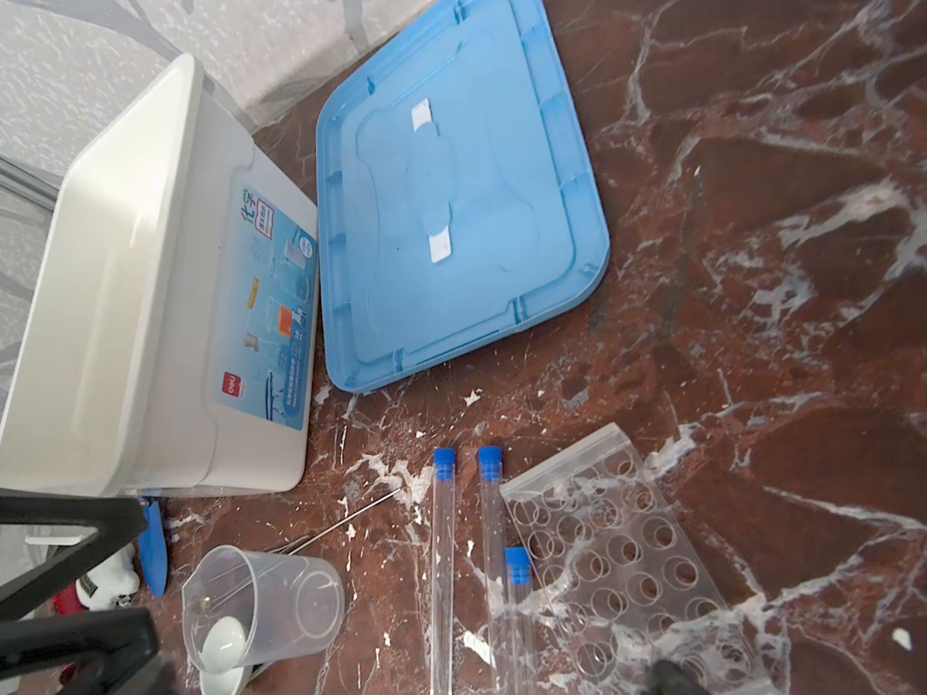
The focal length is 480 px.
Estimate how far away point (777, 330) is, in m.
0.258
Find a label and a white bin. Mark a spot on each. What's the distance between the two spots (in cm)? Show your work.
Label: pixel (268, 300), depth ~ 41.1 cm
White bin: pixel (182, 359), depth ~ 33.3 cm
Offset across the image ~ 6.5 cm
Depth offset = 41.1 - 33.3 = 7.8 cm
Straight-line distance = sqrt(offset across the image**2 + depth offset**2) = sqrt(6.5**2 + 7.8**2) = 10.2 cm
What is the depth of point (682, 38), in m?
0.327
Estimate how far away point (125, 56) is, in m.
0.598
